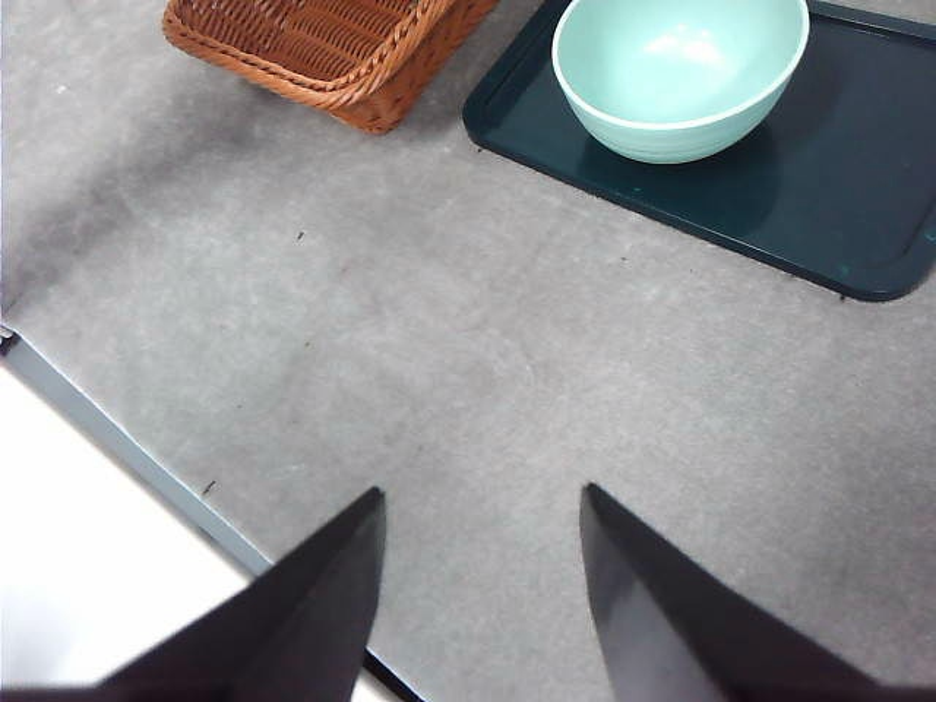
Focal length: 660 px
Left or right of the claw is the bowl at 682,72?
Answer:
Right, no doubt.
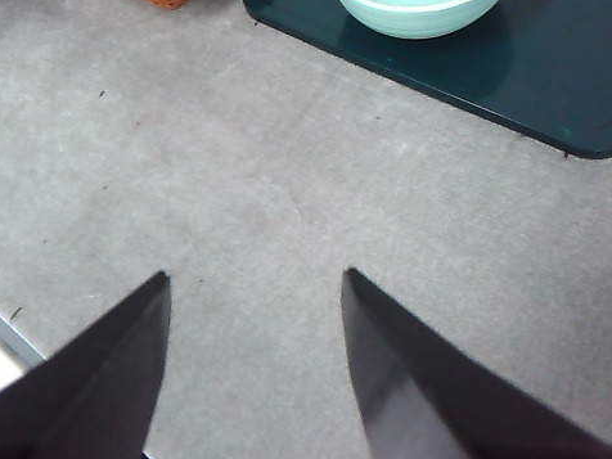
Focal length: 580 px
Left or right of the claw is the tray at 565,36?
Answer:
Right, no doubt.
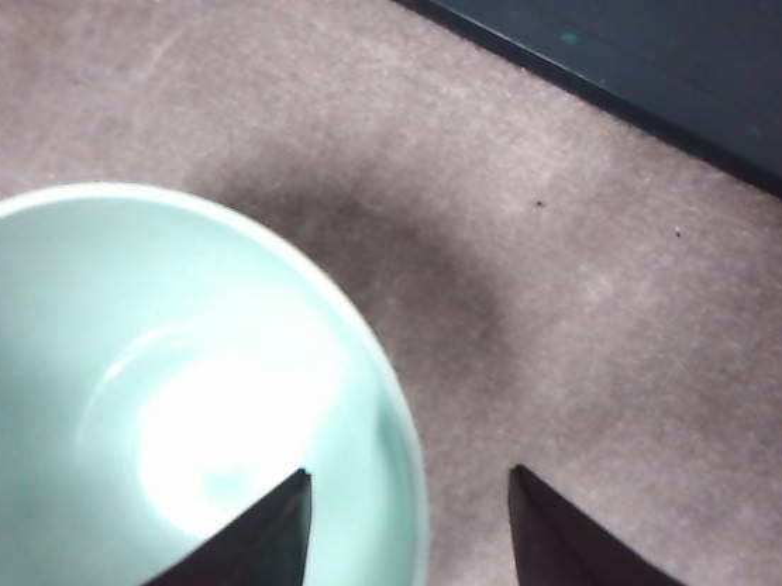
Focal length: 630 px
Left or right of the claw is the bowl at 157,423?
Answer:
Left, no doubt.
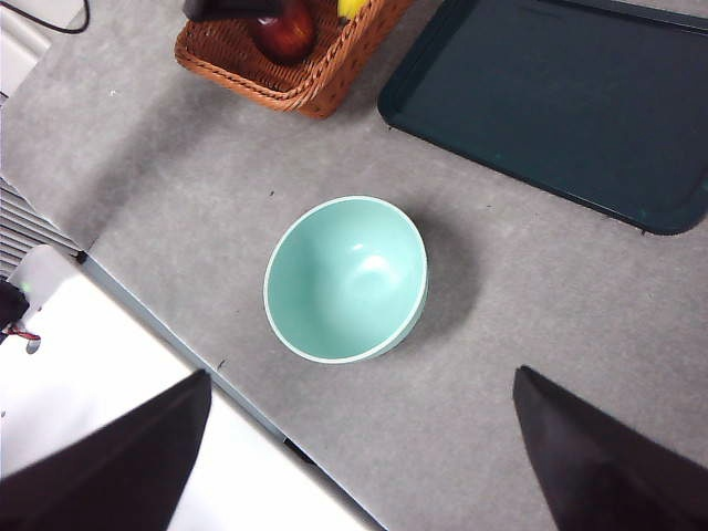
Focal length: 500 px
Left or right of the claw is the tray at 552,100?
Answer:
Right, no doubt.
